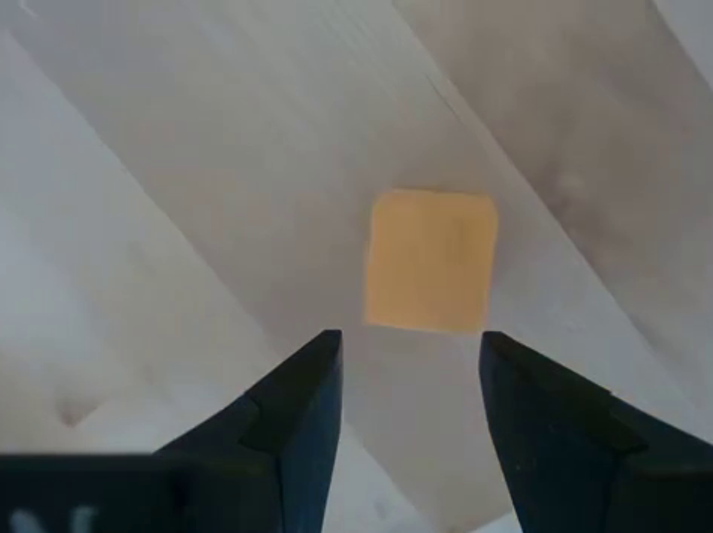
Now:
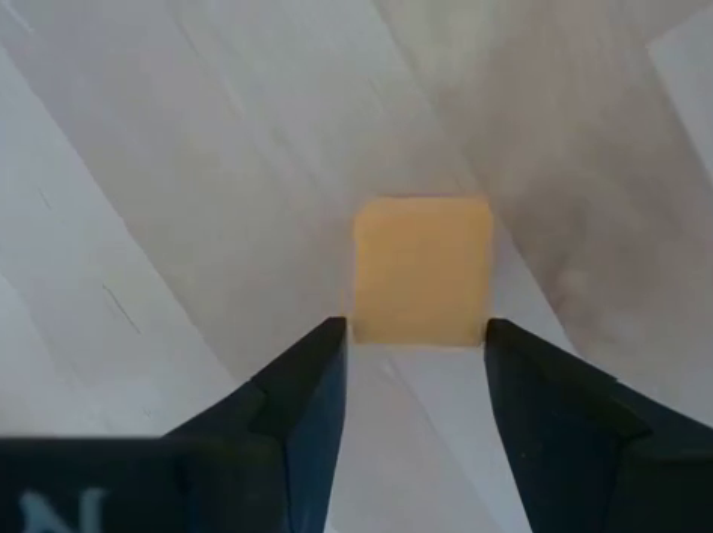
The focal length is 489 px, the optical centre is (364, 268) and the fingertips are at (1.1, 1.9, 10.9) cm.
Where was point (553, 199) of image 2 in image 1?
[543, 107]
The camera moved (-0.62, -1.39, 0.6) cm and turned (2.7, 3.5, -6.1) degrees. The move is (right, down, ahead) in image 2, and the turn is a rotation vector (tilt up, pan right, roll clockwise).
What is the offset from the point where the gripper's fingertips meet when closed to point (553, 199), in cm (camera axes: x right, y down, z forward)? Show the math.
Match in image 1: (543, 107)
Lens distortion: small
Corrected for the turn = (543, 107) rotated by (-2.7, -3.5, 6.1) degrees = (522, 153)
Shift in y = 153 - 199 = -46 px
Pixels from centre = 153 - 268 = -115 px
Depth = (focal length * move down - pixels from centre * move ahead) / shift = (489 * (-1.39) - (-115) * 0.6) / (-46) = (-679.71 - (-69)) / (-46) = -610.71 / (-46) = 13.3 cm
Right of the camera = (x - centre x) * depth / focal length = (553 - 364) * 13.3 / 489 = 5.1 cm
Down from the camera = (y - centre y) * depth / focal length = (199 - 268) * 13.3 / 489 = -1.9 cm
From the fingertips = (right, down, depth) - fingertips = (5.1, -1.9, 13.3) - (1.1, 1.9, 10.9) = (4.0, -3.8, 2.4) cm
Between the fingers? no
